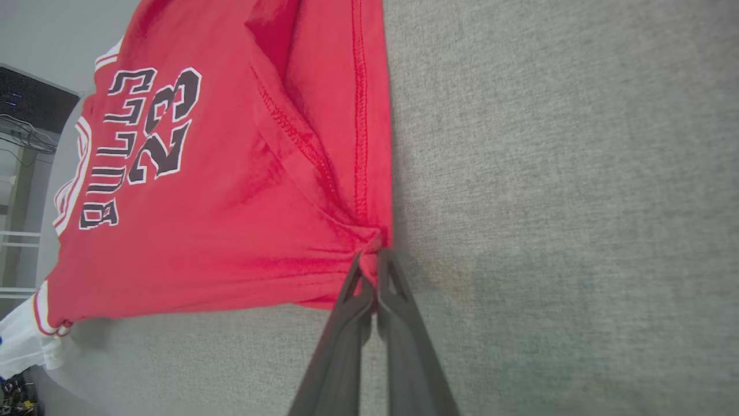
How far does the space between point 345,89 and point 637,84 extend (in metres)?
0.114

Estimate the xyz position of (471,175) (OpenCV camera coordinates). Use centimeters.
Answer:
(4.1, -2.2, 11.3)

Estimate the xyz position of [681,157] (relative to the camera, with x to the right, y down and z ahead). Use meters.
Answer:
(0.096, -0.023, 0.083)

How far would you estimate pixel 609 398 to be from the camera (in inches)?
3.43

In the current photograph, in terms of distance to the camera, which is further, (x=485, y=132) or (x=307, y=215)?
(x=307, y=215)

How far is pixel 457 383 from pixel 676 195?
0.096 m

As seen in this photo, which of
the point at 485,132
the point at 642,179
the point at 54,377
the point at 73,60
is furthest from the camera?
the point at 73,60

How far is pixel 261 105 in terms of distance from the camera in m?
0.157

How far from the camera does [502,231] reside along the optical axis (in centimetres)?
10.6

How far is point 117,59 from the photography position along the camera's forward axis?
264 mm

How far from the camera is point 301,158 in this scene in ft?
0.465

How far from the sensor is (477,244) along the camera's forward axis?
0.360ft

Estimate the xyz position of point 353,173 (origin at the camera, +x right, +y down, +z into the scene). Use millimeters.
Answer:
(-7, -27, 133)

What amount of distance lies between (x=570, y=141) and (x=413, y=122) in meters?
0.061

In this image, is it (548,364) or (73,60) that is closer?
(548,364)

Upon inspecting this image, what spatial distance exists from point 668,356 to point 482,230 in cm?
6.6

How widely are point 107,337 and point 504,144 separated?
362mm

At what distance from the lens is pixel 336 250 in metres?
0.132

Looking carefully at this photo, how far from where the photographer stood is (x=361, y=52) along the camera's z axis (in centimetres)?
13.8

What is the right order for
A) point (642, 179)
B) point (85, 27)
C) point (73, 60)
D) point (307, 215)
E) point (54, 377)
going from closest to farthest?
point (642, 179) < point (307, 215) < point (54, 377) < point (85, 27) < point (73, 60)

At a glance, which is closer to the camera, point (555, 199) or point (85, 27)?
point (555, 199)

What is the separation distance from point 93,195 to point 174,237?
14.5 centimetres

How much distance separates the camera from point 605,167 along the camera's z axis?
9.3cm
